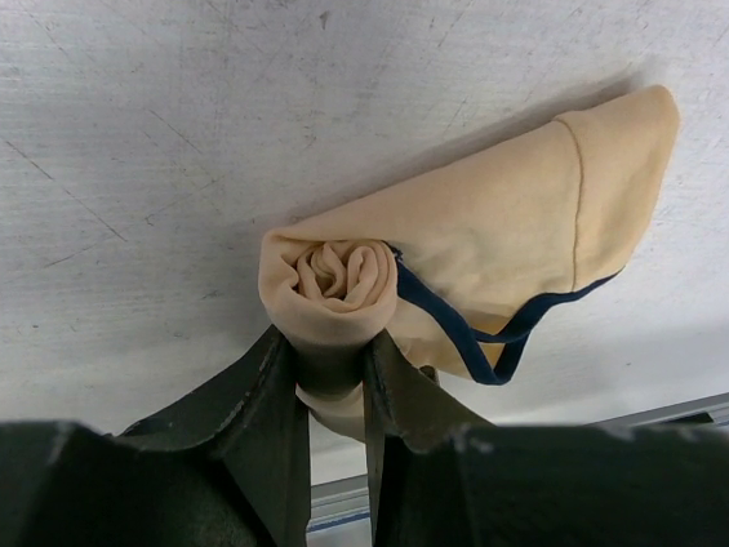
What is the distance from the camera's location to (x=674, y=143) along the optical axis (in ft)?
0.448

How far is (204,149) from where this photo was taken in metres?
0.104

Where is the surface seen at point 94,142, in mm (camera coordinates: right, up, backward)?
(-52, 25, -96)

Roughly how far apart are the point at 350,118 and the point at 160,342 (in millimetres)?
89

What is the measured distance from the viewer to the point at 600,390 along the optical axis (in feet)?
1.053

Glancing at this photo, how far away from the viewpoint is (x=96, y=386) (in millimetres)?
158

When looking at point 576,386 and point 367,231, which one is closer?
point 367,231

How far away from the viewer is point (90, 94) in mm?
89

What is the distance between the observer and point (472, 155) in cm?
12.8

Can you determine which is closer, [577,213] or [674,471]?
[674,471]

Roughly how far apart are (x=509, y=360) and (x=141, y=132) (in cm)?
15.2

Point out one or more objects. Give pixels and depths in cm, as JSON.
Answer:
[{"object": "roll", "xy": [333, 281], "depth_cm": 12.8}, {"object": "underwear", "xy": [507, 228], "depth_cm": 14.3}]

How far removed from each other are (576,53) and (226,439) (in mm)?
107

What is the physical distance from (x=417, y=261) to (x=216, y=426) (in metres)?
0.087

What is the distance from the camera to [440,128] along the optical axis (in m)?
0.119

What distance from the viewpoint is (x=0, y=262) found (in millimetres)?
111

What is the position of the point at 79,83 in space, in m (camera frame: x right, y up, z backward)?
(-0.050, 0.033, -0.086)
